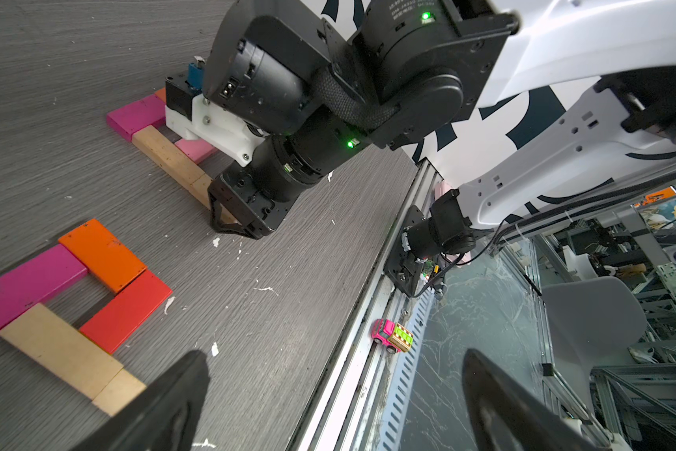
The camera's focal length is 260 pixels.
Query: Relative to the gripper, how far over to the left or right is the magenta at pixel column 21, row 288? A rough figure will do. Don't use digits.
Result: Left two hundred twenty-three millimetres.
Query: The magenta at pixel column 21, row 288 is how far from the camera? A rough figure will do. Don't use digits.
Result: One hundred ninety-two millimetres.
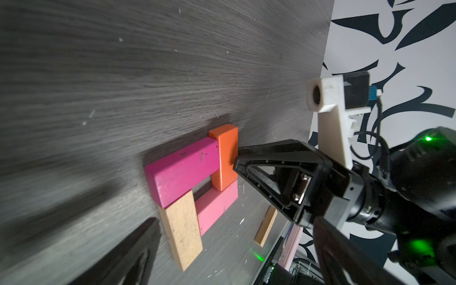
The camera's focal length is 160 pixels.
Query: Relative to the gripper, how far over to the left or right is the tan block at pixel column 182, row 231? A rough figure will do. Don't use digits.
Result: Left forty-three millimetres.
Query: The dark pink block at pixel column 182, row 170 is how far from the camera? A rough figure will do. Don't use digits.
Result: One hundred twenty millimetres.
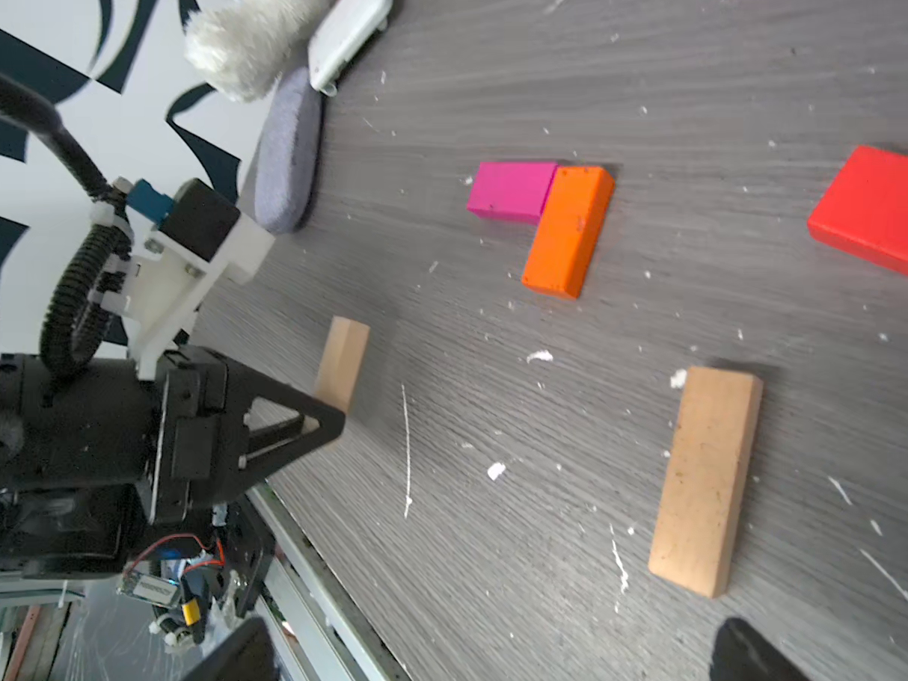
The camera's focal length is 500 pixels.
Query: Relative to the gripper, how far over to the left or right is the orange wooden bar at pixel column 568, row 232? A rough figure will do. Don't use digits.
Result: Right thirty millimetres.
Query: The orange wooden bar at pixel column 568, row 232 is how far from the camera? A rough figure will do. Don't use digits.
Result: Two hundred forty-eight millimetres.
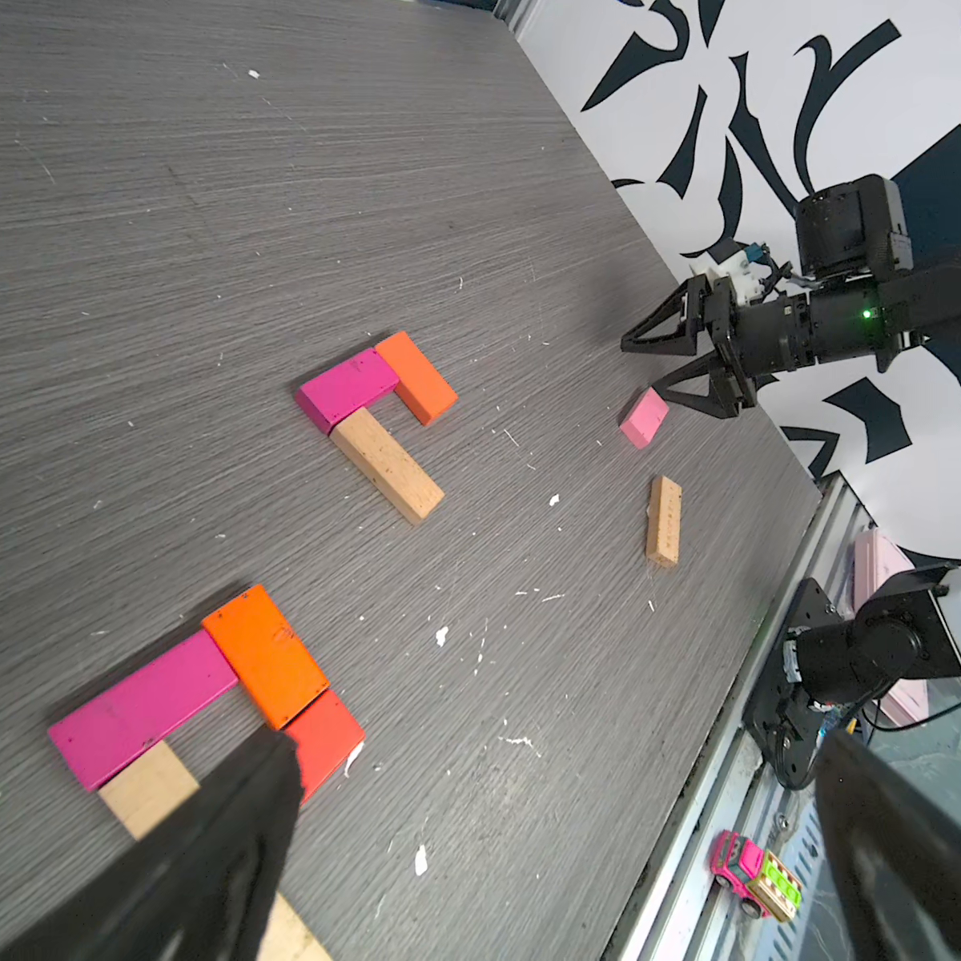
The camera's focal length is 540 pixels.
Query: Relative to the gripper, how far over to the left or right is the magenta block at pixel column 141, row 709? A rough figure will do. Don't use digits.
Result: Left one hundred seventy millimetres.
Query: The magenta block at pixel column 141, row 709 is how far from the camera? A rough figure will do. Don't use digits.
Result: Two hundred twenty-six millimetres.
